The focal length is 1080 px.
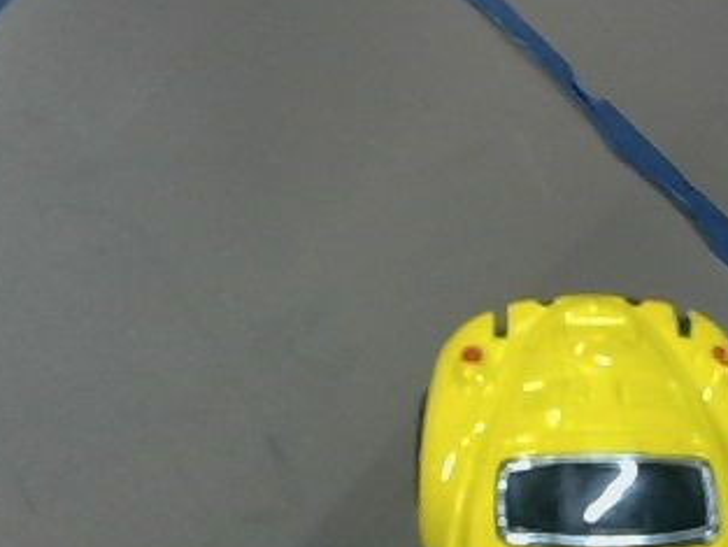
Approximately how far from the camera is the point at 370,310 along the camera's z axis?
289 millimetres

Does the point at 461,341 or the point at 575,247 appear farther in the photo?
the point at 575,247

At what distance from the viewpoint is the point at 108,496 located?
0.960ft

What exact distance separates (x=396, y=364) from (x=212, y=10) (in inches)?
4.05

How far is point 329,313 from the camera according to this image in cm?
29.0

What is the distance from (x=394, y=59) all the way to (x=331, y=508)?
121 millimetres

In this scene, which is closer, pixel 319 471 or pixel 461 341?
pixel 461 341

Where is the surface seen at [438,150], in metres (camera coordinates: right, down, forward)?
(0.020, -0.033, 0.287)

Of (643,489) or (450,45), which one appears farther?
(450,45)

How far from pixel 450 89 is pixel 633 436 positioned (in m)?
0.166

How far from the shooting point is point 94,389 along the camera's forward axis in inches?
11.47

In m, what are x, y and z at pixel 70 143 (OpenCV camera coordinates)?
(-0.074, -0.033, 0.288)

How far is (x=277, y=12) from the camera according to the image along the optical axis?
0.286m

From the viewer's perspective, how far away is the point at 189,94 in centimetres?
28.7

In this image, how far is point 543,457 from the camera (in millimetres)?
136

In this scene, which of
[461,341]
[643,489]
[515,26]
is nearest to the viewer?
[643,489]

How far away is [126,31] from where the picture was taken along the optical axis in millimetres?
286

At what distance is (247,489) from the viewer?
11.51 inches

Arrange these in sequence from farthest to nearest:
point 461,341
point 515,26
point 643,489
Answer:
1. point 515,26
2. point 461,341
3. point 643,489

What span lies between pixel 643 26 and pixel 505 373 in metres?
0.169

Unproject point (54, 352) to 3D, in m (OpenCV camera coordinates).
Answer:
(-0.079, 0.021, 0.291)
